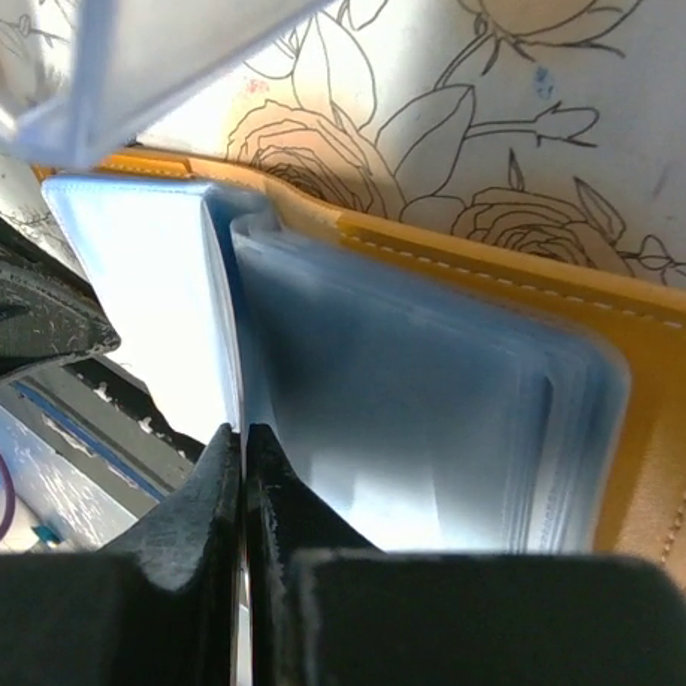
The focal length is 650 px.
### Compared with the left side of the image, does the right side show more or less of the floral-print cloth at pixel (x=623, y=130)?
more

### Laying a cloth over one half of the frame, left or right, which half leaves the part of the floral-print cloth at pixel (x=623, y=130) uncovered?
left

